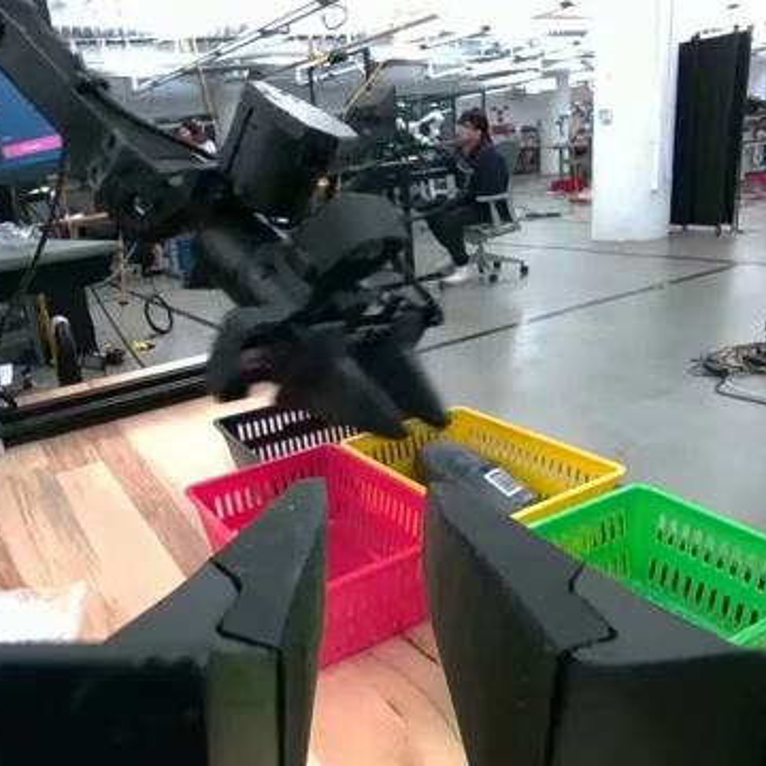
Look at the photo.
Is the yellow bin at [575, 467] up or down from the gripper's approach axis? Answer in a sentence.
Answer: Go down.
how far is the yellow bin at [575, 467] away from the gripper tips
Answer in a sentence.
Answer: It's 367 mm.
